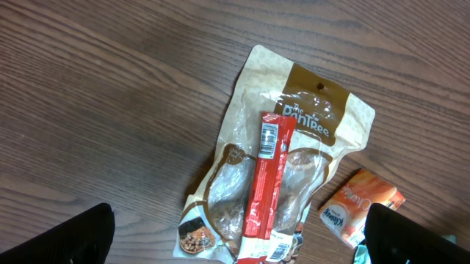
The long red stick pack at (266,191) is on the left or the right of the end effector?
Right.
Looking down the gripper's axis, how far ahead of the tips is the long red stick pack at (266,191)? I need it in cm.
11.1 cm.
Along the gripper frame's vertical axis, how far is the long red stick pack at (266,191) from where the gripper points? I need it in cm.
Down 8.0 cm.
